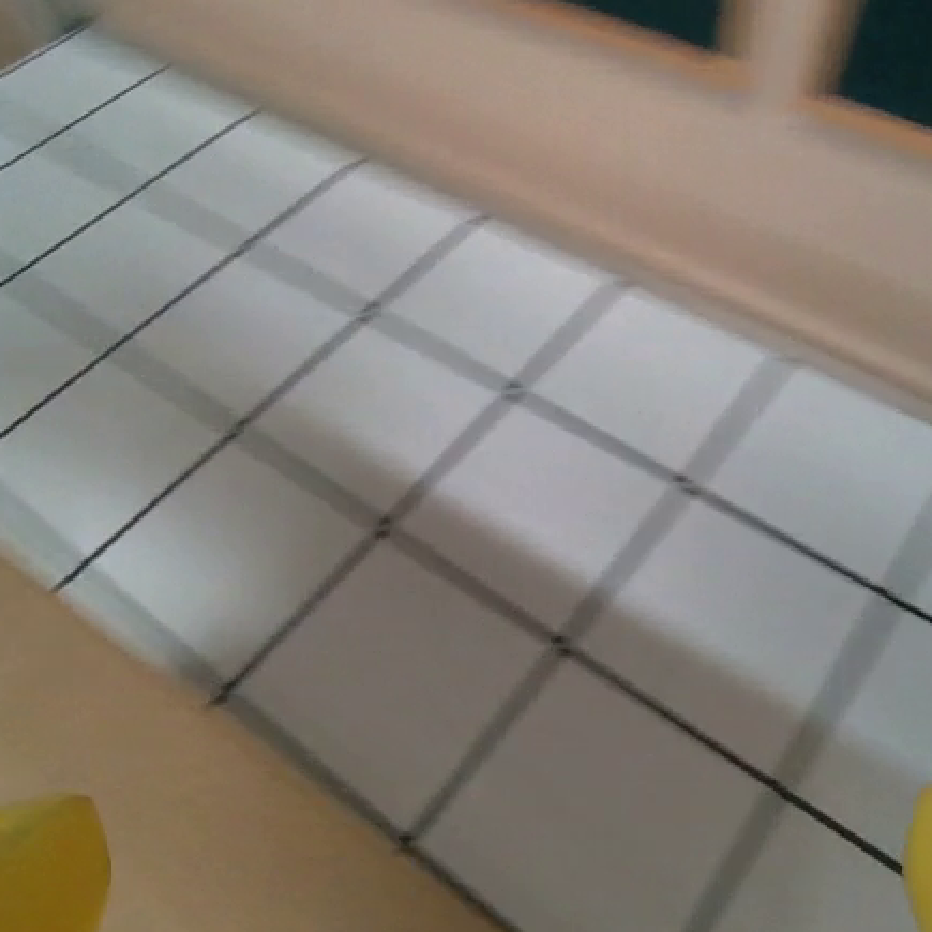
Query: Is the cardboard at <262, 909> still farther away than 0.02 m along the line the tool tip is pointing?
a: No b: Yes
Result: b: Yes
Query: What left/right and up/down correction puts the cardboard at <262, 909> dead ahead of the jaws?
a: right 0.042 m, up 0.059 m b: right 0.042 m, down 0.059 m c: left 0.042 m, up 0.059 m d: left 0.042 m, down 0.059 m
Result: d: left 0.042 m, down 0.059 m
